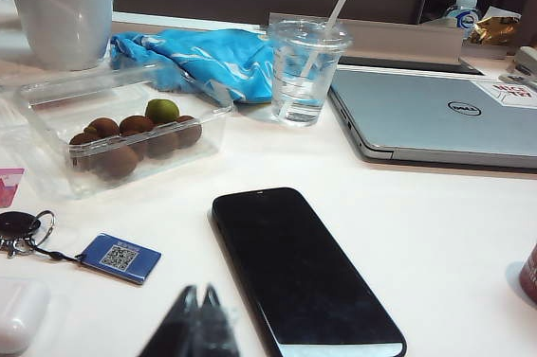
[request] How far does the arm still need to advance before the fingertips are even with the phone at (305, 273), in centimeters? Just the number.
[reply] 14.9
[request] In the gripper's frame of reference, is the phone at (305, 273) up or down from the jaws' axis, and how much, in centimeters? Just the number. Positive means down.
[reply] 15.1
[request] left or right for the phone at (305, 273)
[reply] right
